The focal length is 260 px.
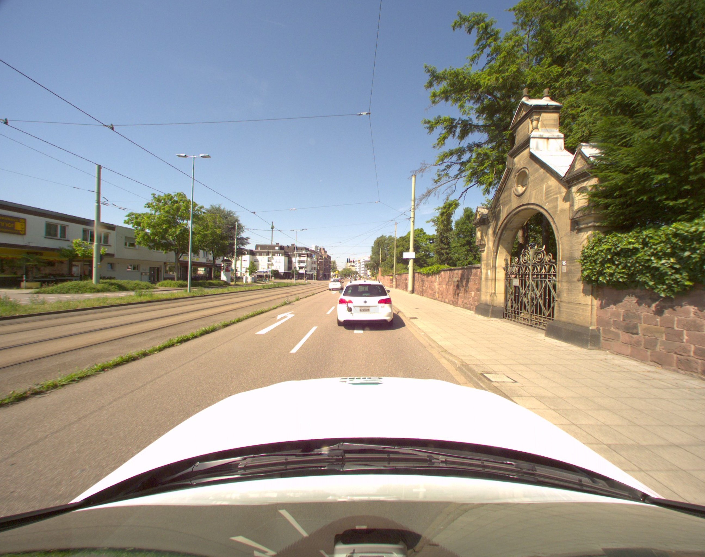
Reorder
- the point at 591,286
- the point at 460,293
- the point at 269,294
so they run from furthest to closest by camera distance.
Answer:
the point at 269,294, the point at 460,293, the point at 591,286

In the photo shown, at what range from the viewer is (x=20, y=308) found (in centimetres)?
923

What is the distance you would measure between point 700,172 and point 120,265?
151ft

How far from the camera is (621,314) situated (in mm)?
4851

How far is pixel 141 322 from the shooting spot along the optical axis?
8.68 m

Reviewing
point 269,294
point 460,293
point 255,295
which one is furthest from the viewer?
point 269,294

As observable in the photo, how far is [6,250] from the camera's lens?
22900 mm

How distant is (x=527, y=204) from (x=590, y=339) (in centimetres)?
394

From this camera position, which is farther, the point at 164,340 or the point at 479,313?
the point at 479,313

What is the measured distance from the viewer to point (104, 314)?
993 centimetres

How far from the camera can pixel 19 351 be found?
5.28 metres

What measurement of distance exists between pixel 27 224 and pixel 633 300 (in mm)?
38200

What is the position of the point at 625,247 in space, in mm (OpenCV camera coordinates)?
(4573, -490, 4500)

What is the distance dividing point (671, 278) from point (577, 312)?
204 cm

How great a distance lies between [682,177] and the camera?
4120 mm

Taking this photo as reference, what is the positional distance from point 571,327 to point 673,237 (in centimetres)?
279

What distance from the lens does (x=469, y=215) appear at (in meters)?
11.1

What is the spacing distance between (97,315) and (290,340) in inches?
340

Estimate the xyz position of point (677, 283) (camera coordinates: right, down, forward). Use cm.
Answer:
(482, 10, 397)

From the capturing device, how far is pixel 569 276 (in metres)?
5.70

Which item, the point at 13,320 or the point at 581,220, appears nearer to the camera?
the point at 581,220

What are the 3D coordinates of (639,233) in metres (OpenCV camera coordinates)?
(4.57, -0.70, 4.28)

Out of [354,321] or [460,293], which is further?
[460,293]
